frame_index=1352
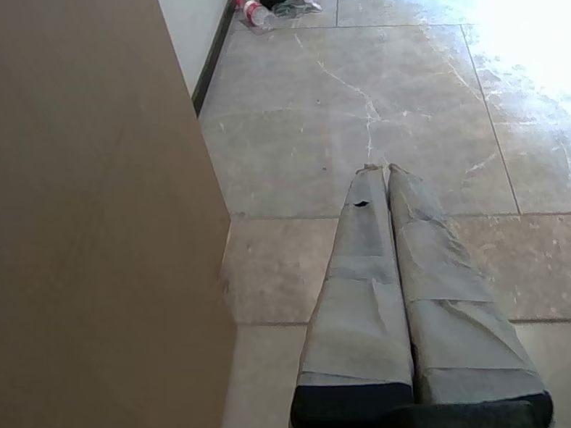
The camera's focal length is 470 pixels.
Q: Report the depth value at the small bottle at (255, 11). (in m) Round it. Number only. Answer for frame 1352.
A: 1.6
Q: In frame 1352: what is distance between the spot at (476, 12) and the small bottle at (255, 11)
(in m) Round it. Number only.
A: 0.7
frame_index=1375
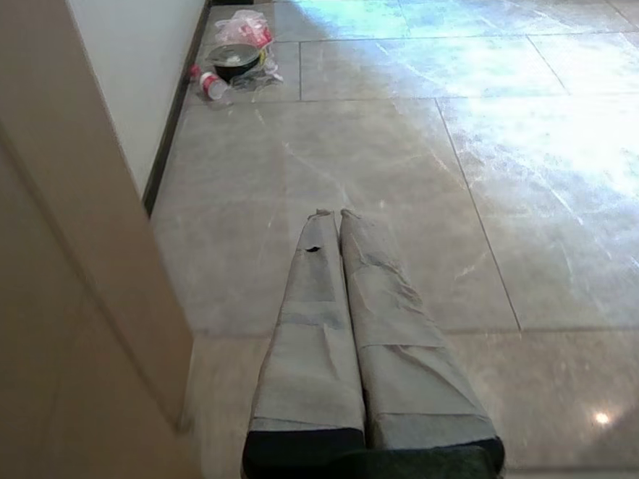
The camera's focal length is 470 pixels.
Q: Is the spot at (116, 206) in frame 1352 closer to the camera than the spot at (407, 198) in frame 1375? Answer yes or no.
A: yes
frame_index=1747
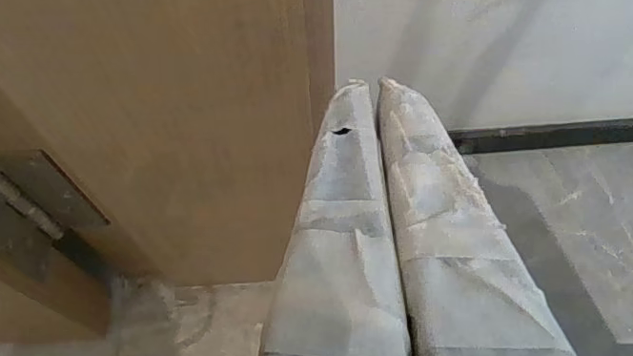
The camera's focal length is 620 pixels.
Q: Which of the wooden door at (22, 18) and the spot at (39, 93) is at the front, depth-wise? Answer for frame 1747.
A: wooden door at (22, 18)
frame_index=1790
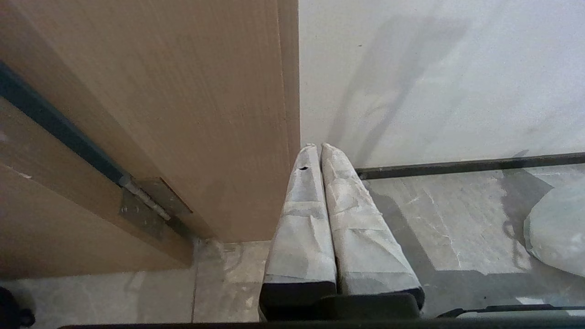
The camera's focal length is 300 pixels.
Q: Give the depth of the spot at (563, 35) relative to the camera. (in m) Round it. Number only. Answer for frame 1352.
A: 1.4
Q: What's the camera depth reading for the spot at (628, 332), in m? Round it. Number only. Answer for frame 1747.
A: 0.7
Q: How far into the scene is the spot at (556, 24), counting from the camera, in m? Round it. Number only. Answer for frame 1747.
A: 0.6
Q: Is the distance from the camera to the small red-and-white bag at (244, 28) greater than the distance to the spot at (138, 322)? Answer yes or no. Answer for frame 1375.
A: yes
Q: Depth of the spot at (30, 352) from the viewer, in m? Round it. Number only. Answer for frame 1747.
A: 0.7
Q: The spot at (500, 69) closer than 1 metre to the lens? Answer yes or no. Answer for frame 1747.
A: yes
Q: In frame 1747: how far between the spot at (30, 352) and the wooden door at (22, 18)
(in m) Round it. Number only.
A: 0.5
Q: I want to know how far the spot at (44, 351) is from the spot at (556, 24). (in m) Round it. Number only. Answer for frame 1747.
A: 0.7
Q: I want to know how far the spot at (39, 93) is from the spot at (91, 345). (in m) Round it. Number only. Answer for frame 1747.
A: 0.4
